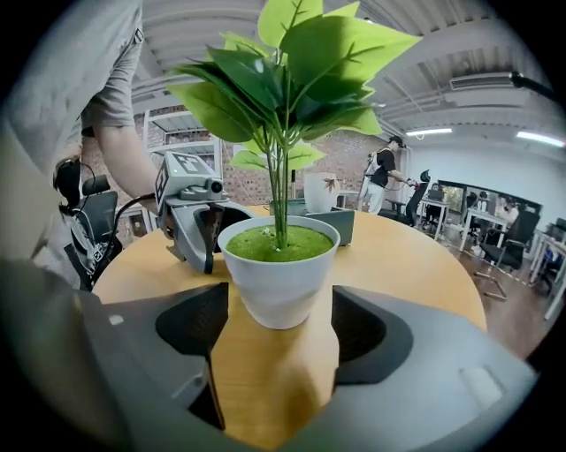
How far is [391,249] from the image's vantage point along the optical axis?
0.275 m

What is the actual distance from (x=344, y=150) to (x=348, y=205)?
1.341m

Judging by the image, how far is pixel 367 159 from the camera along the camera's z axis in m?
3.057

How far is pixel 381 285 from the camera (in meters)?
0.173

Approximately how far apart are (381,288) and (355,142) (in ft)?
12.261

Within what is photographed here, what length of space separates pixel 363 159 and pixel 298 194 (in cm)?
220.3

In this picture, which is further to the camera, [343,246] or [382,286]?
[343,246]

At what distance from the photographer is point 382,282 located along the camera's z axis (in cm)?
17.8

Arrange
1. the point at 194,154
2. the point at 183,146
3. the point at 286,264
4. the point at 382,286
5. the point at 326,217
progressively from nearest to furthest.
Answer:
the point at 286,264, the point at 382,286, the point at 326,217, the point at 183,146, the point at 194,154

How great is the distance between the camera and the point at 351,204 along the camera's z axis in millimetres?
3201

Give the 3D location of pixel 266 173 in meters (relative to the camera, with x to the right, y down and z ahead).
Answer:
(-0.271, -0.891, 2.391)

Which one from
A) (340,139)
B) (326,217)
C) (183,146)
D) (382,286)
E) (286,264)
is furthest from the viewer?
(340,139)

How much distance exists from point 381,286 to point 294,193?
252.1 centimetres

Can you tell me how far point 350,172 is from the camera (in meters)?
2.940

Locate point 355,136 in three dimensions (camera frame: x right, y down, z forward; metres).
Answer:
(1.863, -2.130, 2.759)

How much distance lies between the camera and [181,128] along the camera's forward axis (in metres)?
1.599

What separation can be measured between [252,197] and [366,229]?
222.7 cm

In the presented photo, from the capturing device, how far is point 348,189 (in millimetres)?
3029

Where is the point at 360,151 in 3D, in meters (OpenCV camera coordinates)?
(2.023, -1.799, 2.910)

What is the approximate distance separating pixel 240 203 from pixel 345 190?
2.383 meters

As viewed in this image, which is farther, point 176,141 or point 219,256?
point 176,141

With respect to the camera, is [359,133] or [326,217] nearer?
[326,217]

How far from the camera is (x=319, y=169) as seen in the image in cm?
266.1
